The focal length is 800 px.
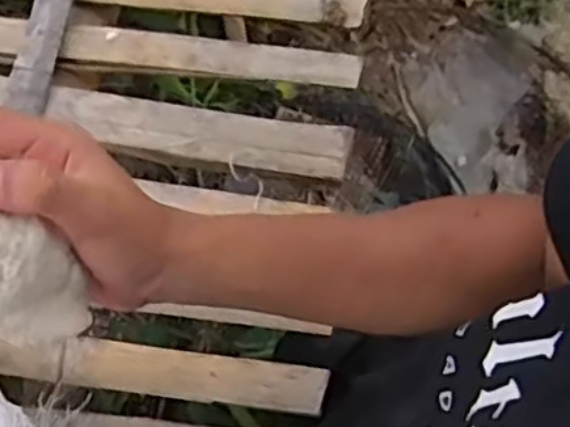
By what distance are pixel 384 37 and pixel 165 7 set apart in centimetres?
93.5

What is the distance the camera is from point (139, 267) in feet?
1.32

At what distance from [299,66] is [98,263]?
31.8 centimetres

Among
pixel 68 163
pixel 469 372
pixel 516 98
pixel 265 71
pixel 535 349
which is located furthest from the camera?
pixel 516 98

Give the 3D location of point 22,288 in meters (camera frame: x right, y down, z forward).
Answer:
(-0.119, 0.034, 0.362)

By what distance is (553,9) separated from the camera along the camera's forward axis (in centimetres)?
159.8

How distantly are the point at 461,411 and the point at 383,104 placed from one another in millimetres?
1204

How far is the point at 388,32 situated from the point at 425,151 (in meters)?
0.27

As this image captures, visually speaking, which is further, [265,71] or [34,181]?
[265,71]

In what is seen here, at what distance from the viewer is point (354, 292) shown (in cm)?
43.8

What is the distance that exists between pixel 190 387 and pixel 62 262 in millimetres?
206

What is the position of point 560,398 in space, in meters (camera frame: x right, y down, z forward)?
(0.091, 0.061, 0.263)

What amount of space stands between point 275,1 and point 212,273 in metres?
0.34

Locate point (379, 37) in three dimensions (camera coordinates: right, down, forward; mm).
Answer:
(180, -336, 1558)

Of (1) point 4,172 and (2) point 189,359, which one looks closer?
(1) point 4,172

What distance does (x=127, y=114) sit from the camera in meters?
0.63

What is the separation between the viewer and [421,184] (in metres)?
1.43

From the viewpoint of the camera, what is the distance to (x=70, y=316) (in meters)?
0.39

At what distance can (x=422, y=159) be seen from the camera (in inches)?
56.42

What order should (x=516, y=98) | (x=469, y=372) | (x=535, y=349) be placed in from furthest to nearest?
(x=516, y=98) > (x=469, y=372) > (x=535, y=349)

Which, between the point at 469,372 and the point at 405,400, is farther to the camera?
the point at 405,400

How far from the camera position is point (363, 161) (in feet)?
4.60

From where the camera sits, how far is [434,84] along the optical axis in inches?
60.57
